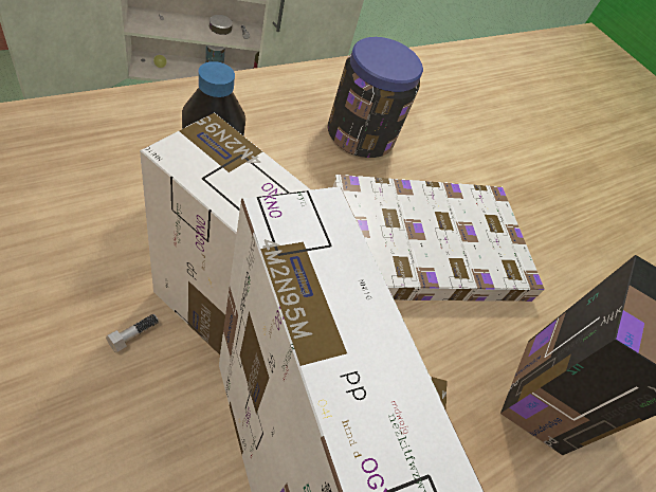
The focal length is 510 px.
Given the bolt seen at column 130, row 332 and the box seen at column 329, row 386, return the one farther from the camera.
[A] the box [B] the bolt
-> B
Given the spot at column 396, row 165 and the spot at column 363, row 402, return the one farther from the camera.
[A] the spot at column 396, row 165 [B] the spot at column 363, row 402
-> A
Given the spot at column 364, row 293 and the spot at column 497, row 246, return the one farther from the camera.
[A] the spot at column 364, row 293 [B] the spot at column 497, row 246
-> B
Given the spot at column 378, row 54 and the spot at column 602, row 452, return the one farther from the camera.
[A] the spot at column 378, row 54 [B] the spot at column 602, row 452
-> A
the depth at the spot at column 14, row 171?
[A] 2003 millimetres [B] 1264 millimetres [C] 504 millimetres [D] 798 millimetres
-> C
Estimate, in the real 3D scene, the distance from the spot at column 396, row 165 to the bolt seen at column 130, row 332.
[A] 786 millimetres [B] 1658 millimetres [C] 3497 millimetres [D] 373 millimetres
-> D
